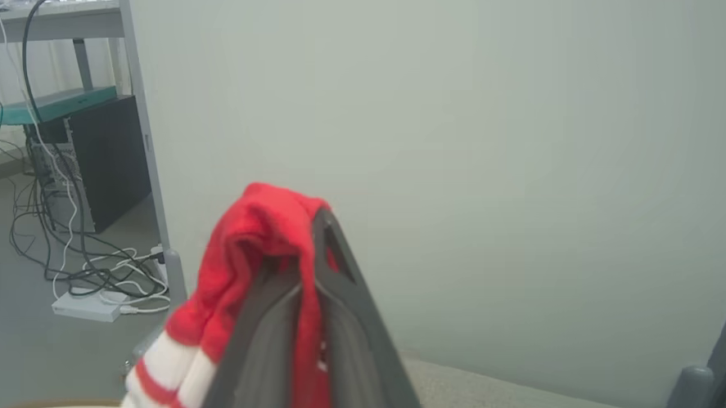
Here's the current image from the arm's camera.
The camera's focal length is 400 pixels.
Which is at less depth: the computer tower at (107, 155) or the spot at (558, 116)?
spot at (558, 116)
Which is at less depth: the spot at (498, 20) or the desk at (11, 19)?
spot at (498, 20)
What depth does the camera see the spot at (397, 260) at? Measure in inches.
26.9
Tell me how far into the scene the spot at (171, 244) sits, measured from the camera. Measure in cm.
81.8
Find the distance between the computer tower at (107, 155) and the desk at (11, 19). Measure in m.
0.644
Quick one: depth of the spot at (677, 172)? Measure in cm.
52.3
